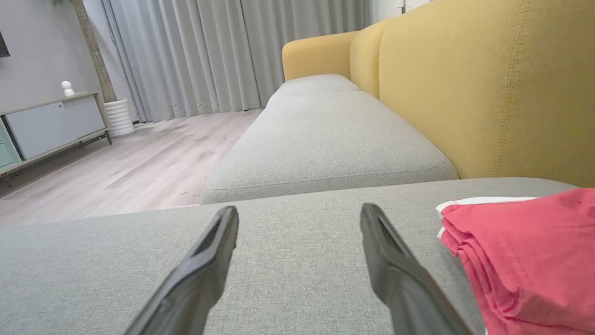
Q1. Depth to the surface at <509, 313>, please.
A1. 0.16 m

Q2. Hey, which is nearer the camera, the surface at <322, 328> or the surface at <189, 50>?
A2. the surface at <322, 328>

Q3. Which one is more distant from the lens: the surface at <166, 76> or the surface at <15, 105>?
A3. the surface at <166, 76>

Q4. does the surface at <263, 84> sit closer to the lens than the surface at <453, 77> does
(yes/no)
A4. no

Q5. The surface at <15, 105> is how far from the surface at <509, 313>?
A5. 3.19 m

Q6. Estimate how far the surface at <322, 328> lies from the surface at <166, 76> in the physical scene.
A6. 3.98 m

